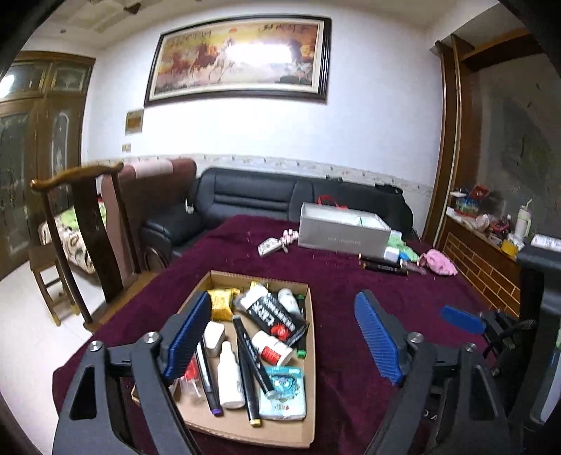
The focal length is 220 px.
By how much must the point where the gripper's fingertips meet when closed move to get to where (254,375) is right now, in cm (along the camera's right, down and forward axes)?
(-3.6, 14.5, 10.9)

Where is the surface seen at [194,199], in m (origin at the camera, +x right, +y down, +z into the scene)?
(-0.712, -0.313, 1.644)

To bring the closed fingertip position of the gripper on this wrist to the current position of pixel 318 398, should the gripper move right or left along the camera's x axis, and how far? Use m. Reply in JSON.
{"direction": "right", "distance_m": 0.049}

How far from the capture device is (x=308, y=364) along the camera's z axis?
260 millimetres

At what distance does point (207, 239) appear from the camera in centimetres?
62.1

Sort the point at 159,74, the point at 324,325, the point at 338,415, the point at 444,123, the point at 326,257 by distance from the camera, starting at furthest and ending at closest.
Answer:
the point at 159,74, the point at 444,123, the point at 326,257, the point at 324,325, the point at 338,415

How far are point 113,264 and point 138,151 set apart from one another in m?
1.844

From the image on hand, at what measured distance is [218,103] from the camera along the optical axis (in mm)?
1622

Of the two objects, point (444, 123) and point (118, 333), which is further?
point (444, 123)

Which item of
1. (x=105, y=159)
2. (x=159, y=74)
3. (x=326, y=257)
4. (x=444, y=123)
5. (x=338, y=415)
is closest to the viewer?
(x=338, y=415)

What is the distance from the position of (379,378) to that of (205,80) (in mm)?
2291

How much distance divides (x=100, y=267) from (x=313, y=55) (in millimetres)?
2110

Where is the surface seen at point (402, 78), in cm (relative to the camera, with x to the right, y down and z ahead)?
(111.8, -146.5, 134.3)

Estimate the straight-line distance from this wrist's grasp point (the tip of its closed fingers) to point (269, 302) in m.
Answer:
0.209

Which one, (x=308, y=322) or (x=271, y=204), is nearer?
(x=308, y=322)

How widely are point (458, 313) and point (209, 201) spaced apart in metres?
1.710

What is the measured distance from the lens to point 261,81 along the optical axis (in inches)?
59.87

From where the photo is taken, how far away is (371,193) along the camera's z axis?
1628 millimetres

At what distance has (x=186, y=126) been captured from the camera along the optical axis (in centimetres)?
171.8

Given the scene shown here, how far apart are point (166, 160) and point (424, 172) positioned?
7.349 ft

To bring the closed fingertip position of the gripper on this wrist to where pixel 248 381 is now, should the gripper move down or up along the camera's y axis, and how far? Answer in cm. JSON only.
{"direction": "down", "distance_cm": 14.4}

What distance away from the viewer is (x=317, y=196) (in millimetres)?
1618

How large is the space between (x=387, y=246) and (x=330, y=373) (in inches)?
19.18

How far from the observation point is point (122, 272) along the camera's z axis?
3.694ft

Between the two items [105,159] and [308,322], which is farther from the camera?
[105,159]

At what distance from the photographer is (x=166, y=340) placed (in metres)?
0.070

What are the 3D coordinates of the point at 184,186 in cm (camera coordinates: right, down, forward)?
(-82.7, -44.0, 167.3)
